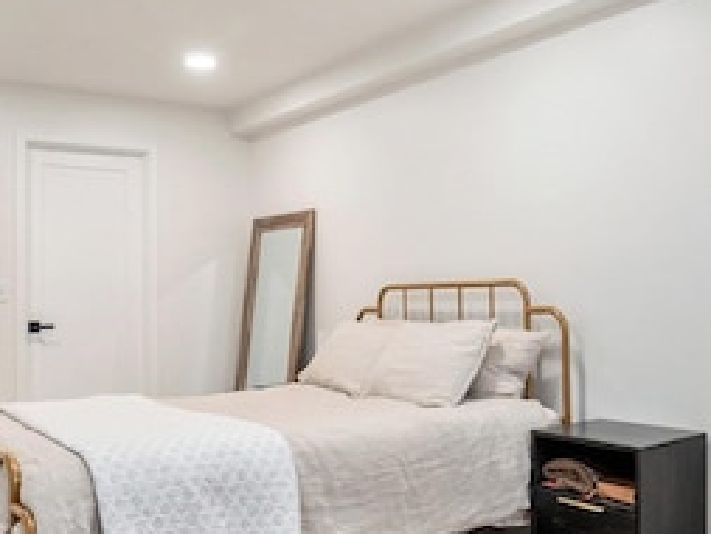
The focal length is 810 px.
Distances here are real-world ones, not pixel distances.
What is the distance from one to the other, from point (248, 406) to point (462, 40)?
2006 millimetres

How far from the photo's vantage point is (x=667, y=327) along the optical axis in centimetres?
316

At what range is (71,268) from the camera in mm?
5570

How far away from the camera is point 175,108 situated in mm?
5910

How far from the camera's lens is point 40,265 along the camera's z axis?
5.45 metres

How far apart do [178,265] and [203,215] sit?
416mm

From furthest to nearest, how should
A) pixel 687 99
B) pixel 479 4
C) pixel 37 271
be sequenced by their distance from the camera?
pixel 37 271 → pixel 479 4 → pixel 687 99

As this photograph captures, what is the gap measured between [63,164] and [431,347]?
3168 mm

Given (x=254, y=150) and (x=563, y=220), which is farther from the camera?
(x=254, y=150)

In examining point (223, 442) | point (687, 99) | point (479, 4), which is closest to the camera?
point (223, 442)

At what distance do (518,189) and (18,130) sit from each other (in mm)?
3334

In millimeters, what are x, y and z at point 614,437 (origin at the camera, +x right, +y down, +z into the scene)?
(975, 640, 2965)

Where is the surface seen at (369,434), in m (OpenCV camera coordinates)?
(0.06, 0.61, 2.92)

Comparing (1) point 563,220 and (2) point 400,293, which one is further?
(2) point 400,293

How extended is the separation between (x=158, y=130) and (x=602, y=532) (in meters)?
4.18

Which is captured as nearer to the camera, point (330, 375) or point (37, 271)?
point (330, 375)

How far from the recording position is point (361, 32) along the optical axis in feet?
14.2

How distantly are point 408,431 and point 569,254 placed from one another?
116cm

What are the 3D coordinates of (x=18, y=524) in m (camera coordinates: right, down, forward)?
(-0.93, 0.72, 2.30)

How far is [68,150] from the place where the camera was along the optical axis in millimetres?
5586

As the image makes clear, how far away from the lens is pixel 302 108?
17.2 ft

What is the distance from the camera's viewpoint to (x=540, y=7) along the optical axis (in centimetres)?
352

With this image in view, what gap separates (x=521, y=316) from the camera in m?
3.80
